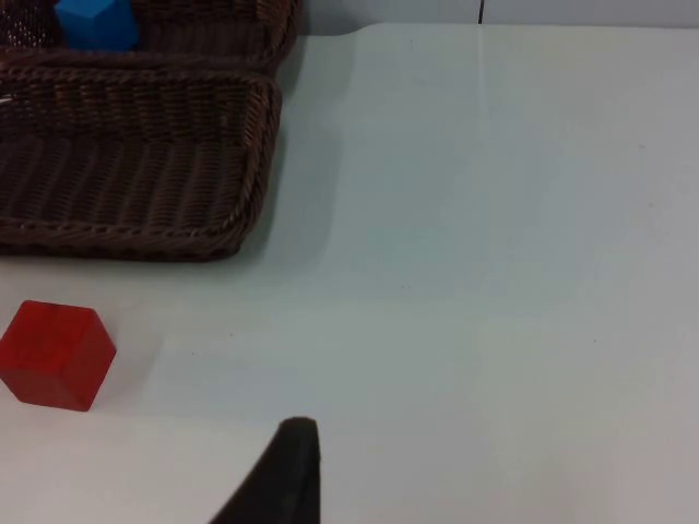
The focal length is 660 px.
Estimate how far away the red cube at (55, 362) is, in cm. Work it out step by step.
True span ≈ 6.5 cm
Edge pixels: (50, 406), (63, 305)
Span in pixels = √((63 − 50)² + (406 − 305)²) = 102 px
Depth = focal length × true span / span in pixels = 660 × 6.5 / 102 = 42.1 cm
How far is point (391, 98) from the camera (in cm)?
63.8
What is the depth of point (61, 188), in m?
0.548
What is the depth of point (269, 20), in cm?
68.9
